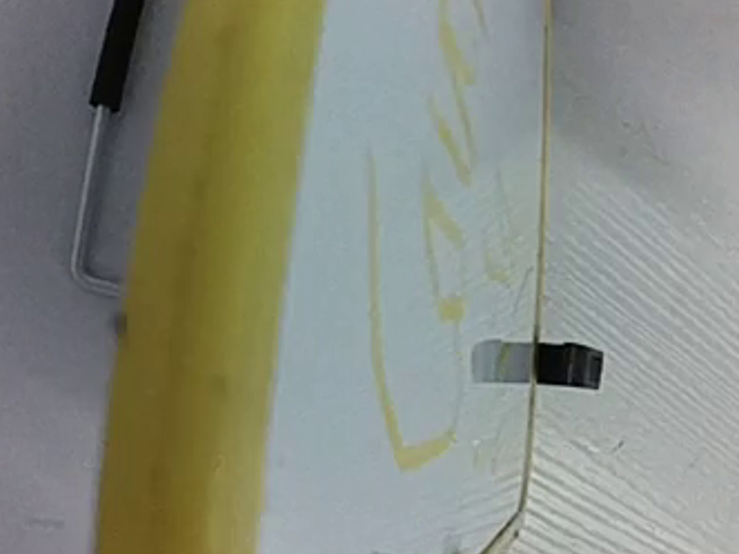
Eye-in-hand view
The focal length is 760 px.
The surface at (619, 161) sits 27.9 centimeters from the camera.
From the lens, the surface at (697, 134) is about 29.1 centimeters away.
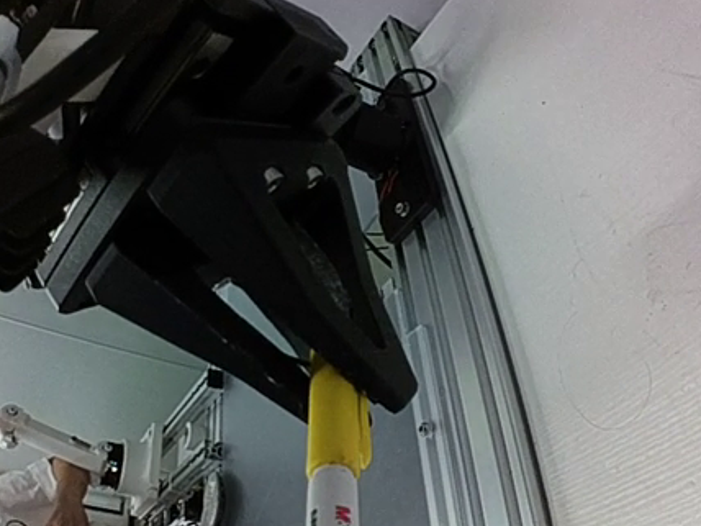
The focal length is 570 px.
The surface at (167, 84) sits 11.9 centimeters from the camera.
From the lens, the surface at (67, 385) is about 180.7 centimeters away.
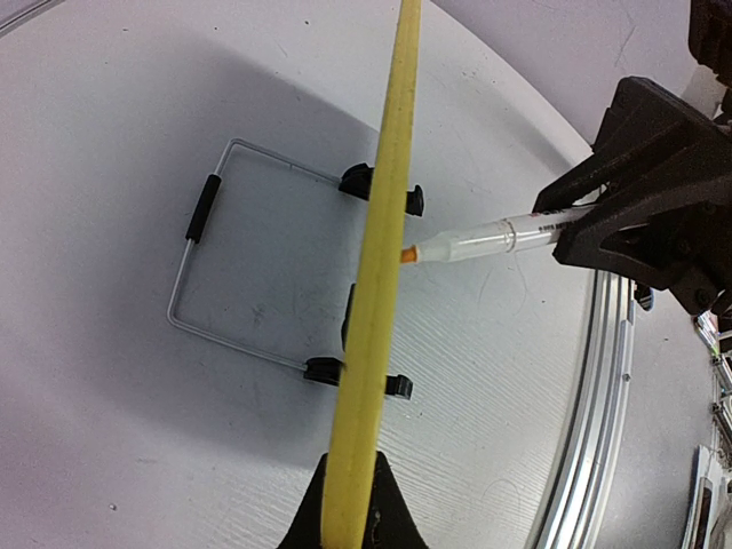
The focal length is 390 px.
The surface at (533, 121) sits 53.8 centimeters from the camera.
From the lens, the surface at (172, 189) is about 26.1 centimeters away.
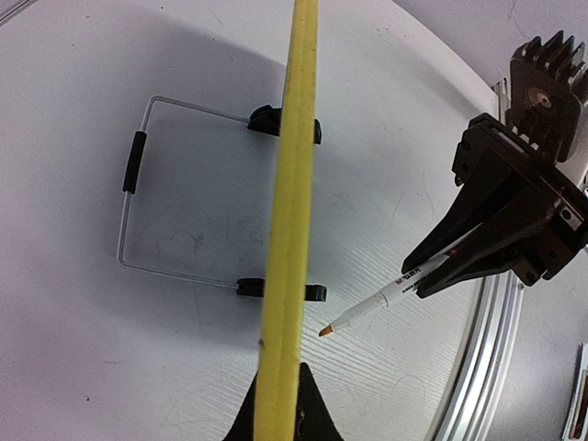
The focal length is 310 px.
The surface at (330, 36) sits 39.2 centimeters from the camera.
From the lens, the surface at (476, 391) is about 28.9 centimeters away.
